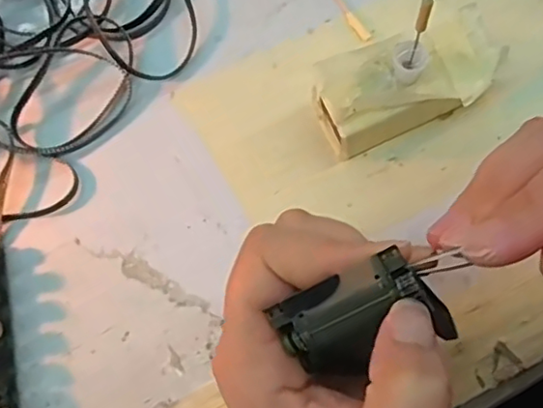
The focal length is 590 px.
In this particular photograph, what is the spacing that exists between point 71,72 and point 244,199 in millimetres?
112

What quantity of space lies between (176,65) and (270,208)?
8.9cm

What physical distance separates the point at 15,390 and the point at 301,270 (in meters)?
0.17

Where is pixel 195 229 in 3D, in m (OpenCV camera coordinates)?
(-0.034, 0.012, 0.286)

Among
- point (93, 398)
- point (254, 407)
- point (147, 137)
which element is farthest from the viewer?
point (147, 137)

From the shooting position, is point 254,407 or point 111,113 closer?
point 254,407

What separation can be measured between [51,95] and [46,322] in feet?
0.37

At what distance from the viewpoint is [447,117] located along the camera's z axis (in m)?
0.28

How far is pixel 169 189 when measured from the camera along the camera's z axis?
29.2 centimetres

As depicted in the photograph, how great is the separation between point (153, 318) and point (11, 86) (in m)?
0.14

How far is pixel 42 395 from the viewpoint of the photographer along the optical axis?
277 millimetres

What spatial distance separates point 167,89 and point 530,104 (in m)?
0.18

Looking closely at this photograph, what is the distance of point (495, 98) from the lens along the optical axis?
276 mm

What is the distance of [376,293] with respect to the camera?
0.17m

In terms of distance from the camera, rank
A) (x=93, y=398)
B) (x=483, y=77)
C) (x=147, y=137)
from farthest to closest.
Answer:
(x=147, y=137) > (x=93, y=398) > (x=483, y=77)

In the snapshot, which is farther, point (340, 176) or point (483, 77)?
point (340, 176)

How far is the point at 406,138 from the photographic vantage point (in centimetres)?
28.1

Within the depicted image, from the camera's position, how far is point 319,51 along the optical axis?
299mm

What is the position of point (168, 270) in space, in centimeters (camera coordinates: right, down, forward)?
(-4.7, 3.1, 28.3)

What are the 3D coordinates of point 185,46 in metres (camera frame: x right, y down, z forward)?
(-0.042, -0.080, 0.307)

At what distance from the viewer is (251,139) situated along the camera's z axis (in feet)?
0.96

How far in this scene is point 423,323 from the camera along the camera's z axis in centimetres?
15.9
